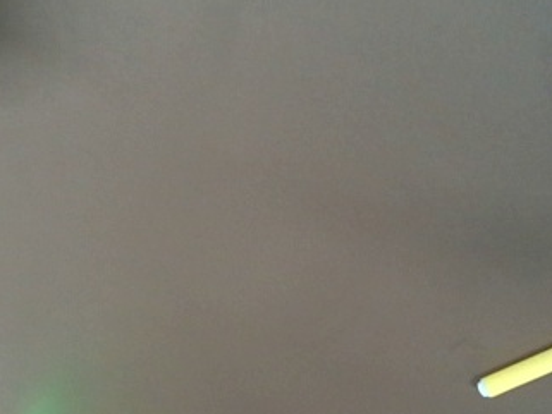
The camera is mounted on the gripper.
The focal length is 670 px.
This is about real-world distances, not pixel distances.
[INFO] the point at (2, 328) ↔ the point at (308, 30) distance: 328mm
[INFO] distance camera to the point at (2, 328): 508mm
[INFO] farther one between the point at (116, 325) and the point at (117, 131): the point at (116, 325)
